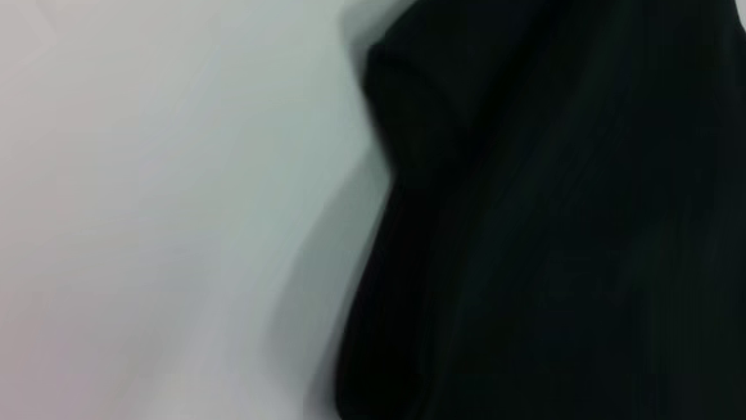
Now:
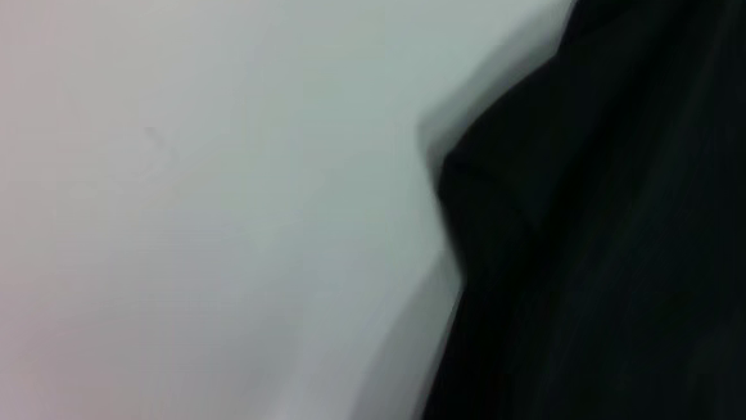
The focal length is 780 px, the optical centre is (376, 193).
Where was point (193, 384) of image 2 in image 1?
[102, 274]
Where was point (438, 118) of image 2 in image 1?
[363, 11]
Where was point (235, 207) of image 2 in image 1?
[141, 94]
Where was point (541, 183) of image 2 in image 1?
[470, 78]
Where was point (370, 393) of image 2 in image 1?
[294, 288]
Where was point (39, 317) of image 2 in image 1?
out of view
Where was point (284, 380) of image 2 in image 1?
[202, 273]
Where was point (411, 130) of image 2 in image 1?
[334, 21]
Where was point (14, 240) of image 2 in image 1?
out of view
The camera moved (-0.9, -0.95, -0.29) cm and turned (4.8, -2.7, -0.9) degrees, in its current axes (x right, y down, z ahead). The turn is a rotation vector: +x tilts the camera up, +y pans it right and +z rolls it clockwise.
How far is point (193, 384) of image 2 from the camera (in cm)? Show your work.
Match in image 1: (102, 274)
Lens distortion: small
Corrected for the turn = (102, 274) rotated by (-4.8, 2.7, 0.9) degrees = (138, 335)
Disparity in x = 138 − 193 = -55 px
Pixels from centre = 138 − 376 = -238 px
Depth = (focal length × move right − pixels from centre × move ahead) ÷ disparity = (780 × (-0.9) − (-238) × (-0.29)) ÷ (-55) = (-702 − 69.02) ÷ (-55) = -771.02 ÷ (-55) = 14.0 cm
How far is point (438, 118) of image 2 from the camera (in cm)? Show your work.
Match in image 1: (363, 11)
Lens distortion: small
Corrected for the turn = (363, 11) rotated by (-4.8, 2.7, 0.9) degrees = (402, 79)
Disparity in y = 79 − 118 = -39 px
Pixels from centre = 79 − 193 = -114 px
Depth = (focal length × move down − pixels from centre × move ahead) ÷ disparity = (780 × (-0.95) − (-114) × (-0.29)) ÷ (-39) = (-741 − 33.06) ÷ (-39) = -774.06 ÷ (-39) = 19.8 cm
